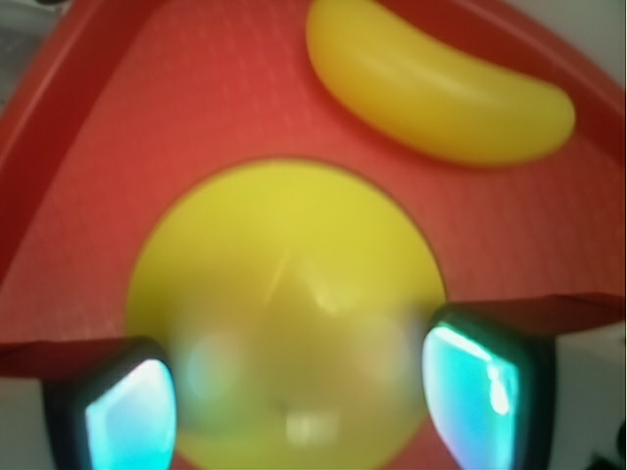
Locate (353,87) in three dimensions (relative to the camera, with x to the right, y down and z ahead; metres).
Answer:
(0.016, -0.044, 0.092)

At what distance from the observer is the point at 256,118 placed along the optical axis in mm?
103

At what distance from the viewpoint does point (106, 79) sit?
103 mm

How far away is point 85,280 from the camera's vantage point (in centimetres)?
9.7

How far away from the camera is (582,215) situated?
10.1 cm

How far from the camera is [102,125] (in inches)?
4.03

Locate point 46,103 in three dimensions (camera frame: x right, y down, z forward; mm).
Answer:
(-76, -41, 91)

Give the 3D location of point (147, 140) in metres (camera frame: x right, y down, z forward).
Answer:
(-0.048, -0.032, 0.102)

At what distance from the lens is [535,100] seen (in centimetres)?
8.6

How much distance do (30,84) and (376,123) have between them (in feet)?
0.343

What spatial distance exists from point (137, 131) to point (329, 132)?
0.062 metres

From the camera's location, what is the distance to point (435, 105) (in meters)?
0.086

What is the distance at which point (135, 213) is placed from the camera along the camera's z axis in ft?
0.326

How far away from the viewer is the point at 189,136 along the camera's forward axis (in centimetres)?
10.2

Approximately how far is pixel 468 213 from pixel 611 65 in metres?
0.088

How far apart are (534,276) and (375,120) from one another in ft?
0.231

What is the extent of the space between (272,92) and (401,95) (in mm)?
41

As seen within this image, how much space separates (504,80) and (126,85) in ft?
0.383
